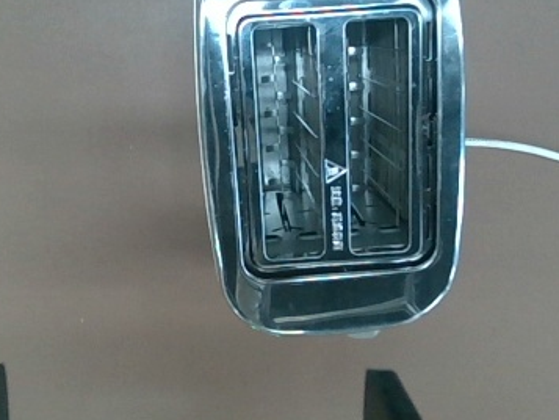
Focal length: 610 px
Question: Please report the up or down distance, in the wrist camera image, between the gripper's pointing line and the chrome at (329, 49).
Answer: Up 10.2 centimetres.

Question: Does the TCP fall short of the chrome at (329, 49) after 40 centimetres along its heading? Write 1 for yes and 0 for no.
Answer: 0

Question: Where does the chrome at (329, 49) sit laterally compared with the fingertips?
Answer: Right 6.9 centimetres.

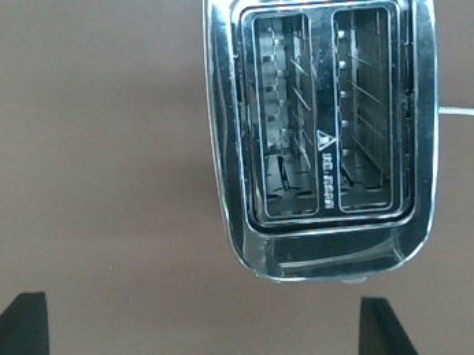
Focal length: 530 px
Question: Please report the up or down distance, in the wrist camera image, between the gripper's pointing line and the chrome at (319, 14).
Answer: Up 10.4 centimetres.

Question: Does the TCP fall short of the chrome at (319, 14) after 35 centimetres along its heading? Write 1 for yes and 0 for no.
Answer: 0

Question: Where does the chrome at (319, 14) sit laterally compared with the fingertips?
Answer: Right 6.3 centimetres.

